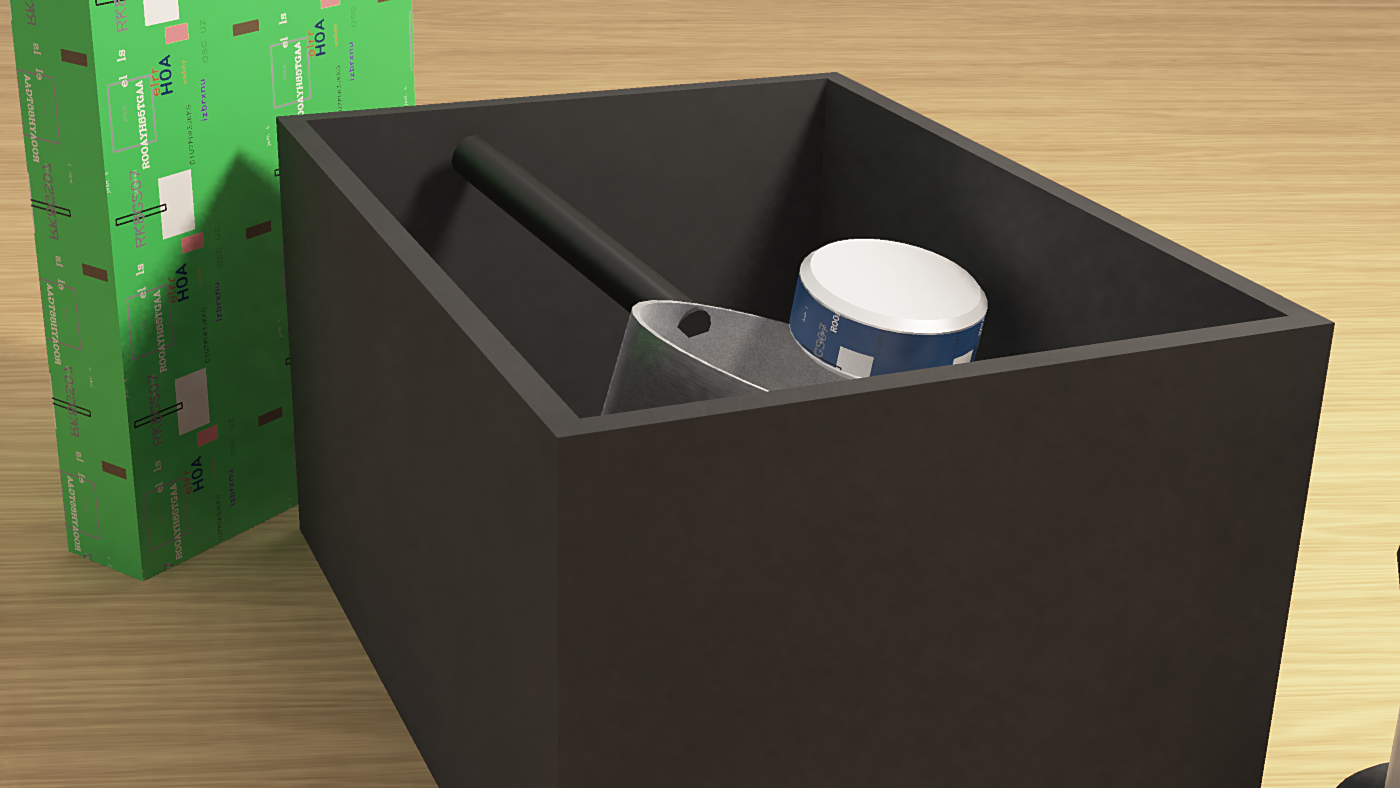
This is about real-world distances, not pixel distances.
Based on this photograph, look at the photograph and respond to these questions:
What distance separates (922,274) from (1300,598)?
27.3 cm

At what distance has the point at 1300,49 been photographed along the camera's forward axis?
214.3 centimetres

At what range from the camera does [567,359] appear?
1048 millimetres

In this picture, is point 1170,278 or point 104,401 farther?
point 104,401

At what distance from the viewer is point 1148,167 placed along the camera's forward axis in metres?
1.704

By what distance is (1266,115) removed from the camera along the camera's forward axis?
6.160ft

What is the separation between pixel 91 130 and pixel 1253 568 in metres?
0.535

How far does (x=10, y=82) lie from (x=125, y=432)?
1.043m

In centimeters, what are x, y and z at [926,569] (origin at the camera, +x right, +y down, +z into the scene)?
(7.9, 6.1, 69.1)

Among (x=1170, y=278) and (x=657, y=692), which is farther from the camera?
(x=1170, y=278)

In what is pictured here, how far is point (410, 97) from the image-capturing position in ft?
3.472

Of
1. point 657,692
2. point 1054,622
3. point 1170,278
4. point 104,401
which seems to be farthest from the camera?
point 104,401

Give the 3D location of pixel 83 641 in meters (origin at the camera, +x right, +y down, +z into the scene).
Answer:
(-0.286, 0.115, 0.923)

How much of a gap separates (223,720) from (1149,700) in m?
0.394

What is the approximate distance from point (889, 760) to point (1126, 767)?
109mm

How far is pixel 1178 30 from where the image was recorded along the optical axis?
87.23 inches

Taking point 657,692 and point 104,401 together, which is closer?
point 657,692

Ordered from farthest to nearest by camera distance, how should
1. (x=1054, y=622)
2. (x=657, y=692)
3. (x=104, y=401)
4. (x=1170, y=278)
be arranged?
1. (x=104, y=401)
2. (x=1170, y=278)
3. (x=1054, y=622)
4. (x=657, y=692)

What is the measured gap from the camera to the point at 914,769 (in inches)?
28.47

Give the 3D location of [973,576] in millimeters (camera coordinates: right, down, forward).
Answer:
(96, 64, 700)

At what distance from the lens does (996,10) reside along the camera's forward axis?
2.290 metres

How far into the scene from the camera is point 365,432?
33.87 inches

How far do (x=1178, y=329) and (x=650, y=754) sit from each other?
0.926 ft
